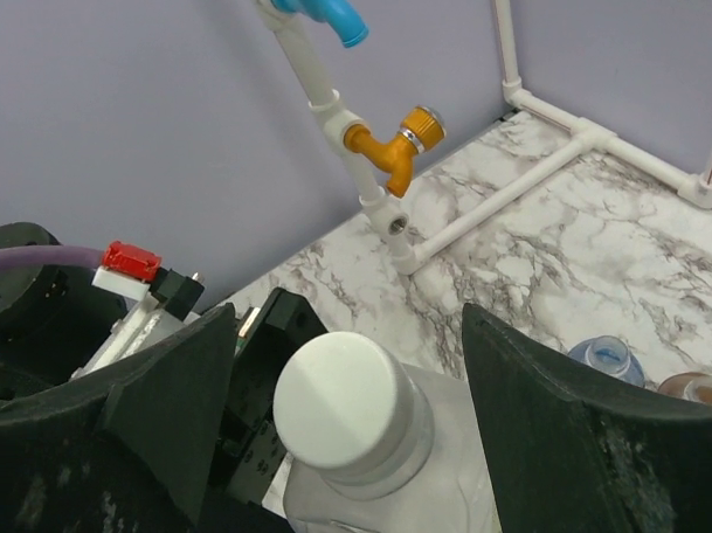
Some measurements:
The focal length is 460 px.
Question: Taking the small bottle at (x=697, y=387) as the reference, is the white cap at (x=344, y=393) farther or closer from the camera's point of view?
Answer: closer

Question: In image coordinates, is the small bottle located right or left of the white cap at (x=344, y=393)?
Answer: right

